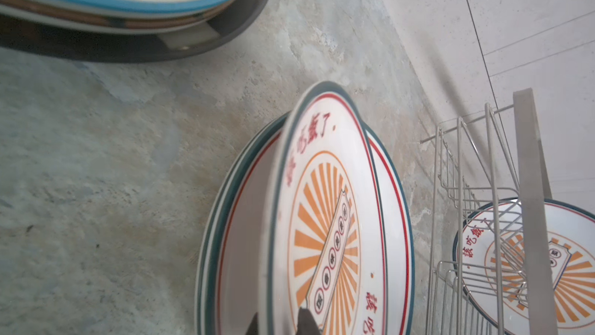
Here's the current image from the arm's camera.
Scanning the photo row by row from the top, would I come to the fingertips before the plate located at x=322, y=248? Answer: No
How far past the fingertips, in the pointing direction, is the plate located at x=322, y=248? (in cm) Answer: 5.1
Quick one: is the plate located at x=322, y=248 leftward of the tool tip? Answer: No
